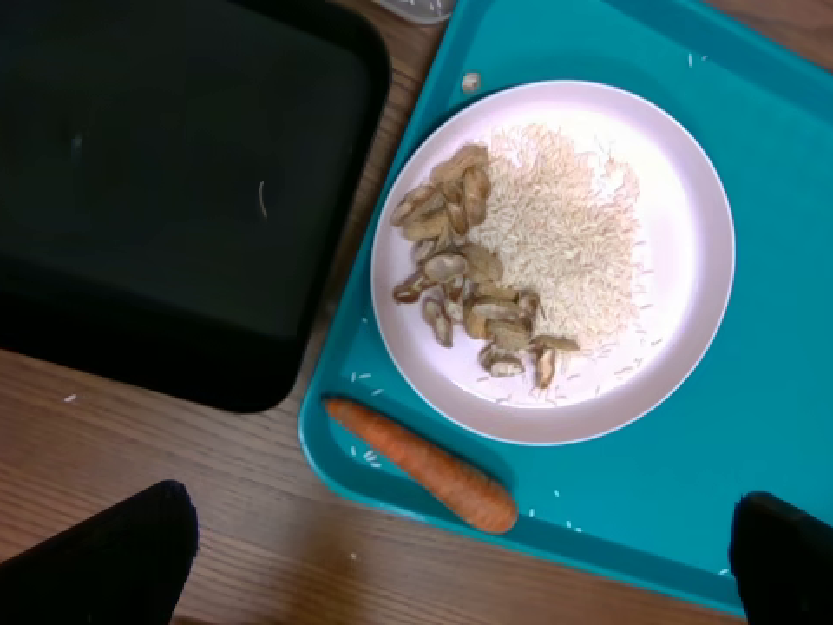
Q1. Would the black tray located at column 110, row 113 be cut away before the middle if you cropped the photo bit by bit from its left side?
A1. yes

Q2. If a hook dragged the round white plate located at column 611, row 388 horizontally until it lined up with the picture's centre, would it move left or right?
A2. left

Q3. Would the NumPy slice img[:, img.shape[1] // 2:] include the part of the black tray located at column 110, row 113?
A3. no

